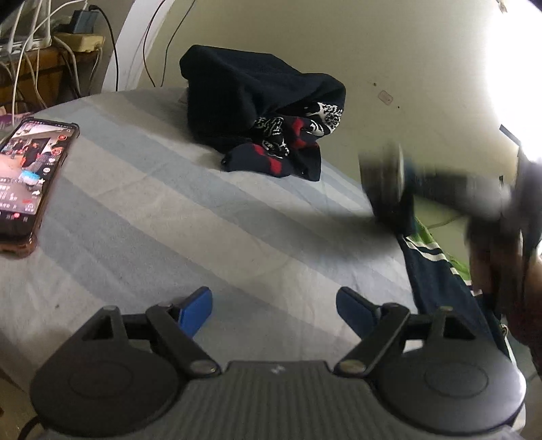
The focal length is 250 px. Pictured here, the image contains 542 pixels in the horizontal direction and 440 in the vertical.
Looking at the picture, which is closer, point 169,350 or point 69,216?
point 169,350

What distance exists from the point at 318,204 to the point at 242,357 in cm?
25.1

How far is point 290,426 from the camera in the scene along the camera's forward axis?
40mm

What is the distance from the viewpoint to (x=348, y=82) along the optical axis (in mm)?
480

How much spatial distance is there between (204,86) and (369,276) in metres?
0.308

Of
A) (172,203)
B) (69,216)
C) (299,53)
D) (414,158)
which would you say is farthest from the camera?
(414,158)

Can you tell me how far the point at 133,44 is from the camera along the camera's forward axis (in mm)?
389

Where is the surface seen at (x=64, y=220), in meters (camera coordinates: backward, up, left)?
(-0.136, 0.007, 0.154)

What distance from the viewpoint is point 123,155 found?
215 millimetres

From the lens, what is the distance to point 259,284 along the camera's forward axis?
193 millimetres

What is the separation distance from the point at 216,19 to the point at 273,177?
44.5cm

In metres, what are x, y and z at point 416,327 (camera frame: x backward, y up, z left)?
(-0.085, -0.038, -0.055)

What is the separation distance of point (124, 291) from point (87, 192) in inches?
3.81

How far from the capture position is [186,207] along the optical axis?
0.212 m

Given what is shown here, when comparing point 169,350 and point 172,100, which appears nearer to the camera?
point 169,350

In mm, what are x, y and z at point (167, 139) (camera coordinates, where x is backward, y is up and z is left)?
(-272, 109, 131)

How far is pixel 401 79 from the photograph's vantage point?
0.451 metres

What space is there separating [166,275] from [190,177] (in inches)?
4.77

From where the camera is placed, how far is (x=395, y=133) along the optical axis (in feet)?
1.743

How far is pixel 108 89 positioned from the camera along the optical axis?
414 mm

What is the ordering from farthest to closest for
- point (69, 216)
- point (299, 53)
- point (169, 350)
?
point (299, 53)
point (69, 216)
point (169, 350)

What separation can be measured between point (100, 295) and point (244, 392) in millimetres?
121

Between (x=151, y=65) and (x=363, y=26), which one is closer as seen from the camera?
(x=363, y=26)
